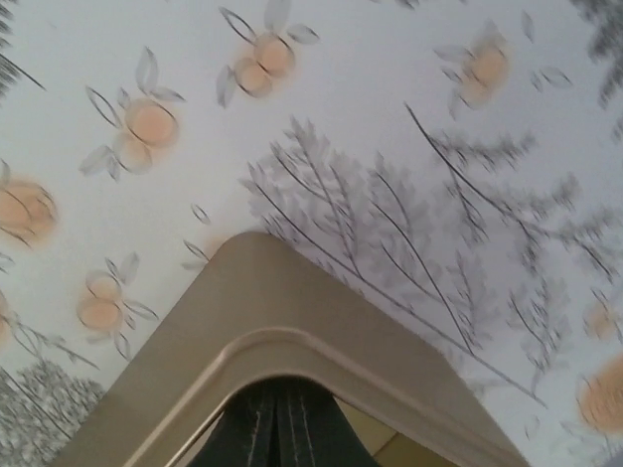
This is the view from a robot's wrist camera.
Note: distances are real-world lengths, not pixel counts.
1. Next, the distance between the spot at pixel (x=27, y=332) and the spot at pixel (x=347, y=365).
10.2 cm
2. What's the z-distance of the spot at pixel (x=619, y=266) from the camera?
16.0 cm
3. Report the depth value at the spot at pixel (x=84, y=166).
11.1 cm
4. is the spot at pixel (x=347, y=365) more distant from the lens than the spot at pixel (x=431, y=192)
Nope
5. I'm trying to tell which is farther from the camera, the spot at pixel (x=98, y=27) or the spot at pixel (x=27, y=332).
The spot at pixel (x=27, y=332)
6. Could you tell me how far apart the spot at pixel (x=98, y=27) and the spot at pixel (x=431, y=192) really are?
10.3 cm
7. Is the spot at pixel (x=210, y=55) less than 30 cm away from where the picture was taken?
Yep
